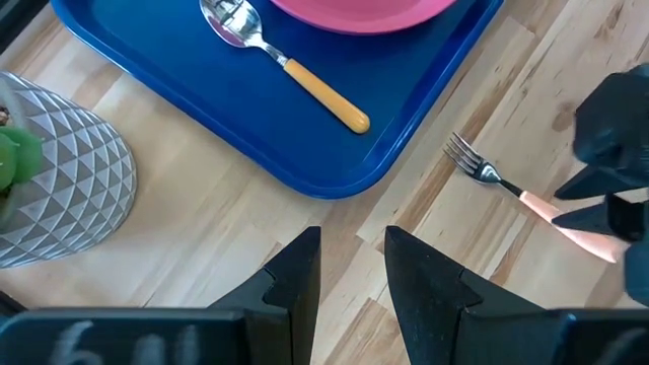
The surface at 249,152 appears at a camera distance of 11.4 inches.
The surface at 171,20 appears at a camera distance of 12.3 inches.
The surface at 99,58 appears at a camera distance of 12.1 inches.
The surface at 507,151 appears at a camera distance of 13.0 inches.
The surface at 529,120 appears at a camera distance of 13.2 inches.
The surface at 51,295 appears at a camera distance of 11.4 inches.
